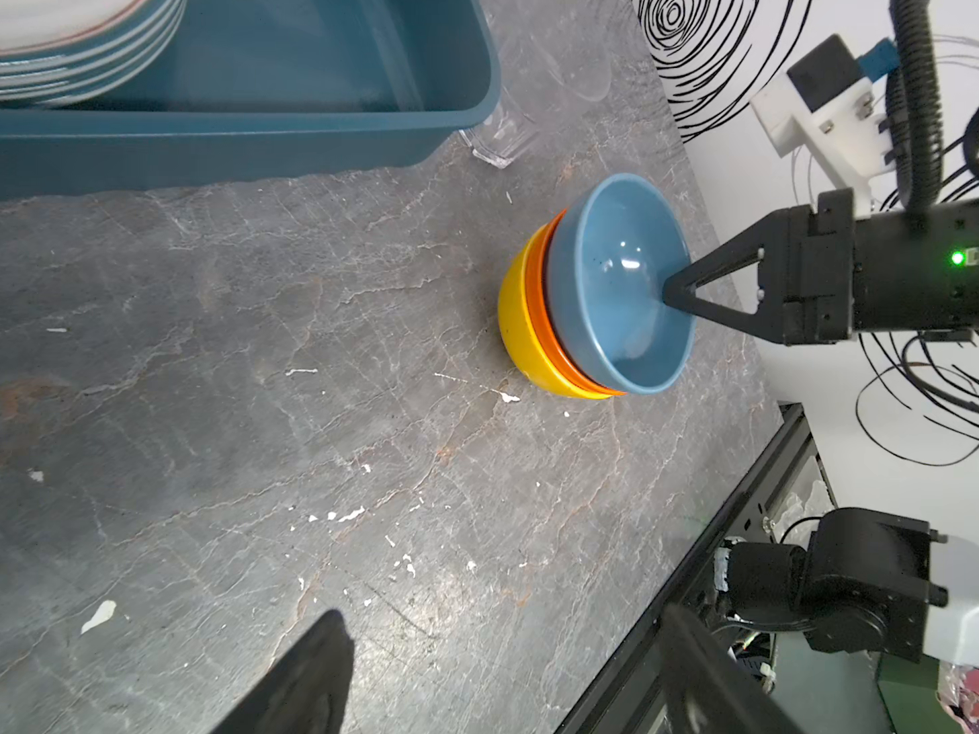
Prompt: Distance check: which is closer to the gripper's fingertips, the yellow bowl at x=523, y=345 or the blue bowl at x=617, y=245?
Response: the yellow bowl

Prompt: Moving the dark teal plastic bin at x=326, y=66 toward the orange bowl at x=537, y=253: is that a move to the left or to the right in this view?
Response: right

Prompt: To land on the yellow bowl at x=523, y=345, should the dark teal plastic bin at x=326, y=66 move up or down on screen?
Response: down

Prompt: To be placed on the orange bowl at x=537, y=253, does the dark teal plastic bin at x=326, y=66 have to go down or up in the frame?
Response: down

